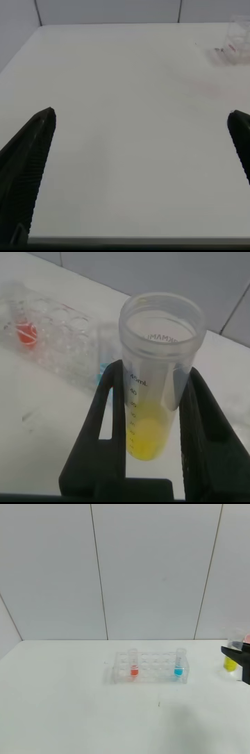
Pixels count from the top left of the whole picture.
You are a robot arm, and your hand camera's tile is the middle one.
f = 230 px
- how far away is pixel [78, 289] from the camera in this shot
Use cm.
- approximately 50.8 cm
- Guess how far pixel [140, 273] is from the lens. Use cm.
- approximately 45.6 cm
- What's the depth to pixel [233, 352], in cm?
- approximately 43.2 cm
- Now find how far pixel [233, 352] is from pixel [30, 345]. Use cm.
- approximately 36.8 cm
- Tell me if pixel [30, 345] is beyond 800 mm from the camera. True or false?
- false
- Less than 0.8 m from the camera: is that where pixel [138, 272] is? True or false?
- true
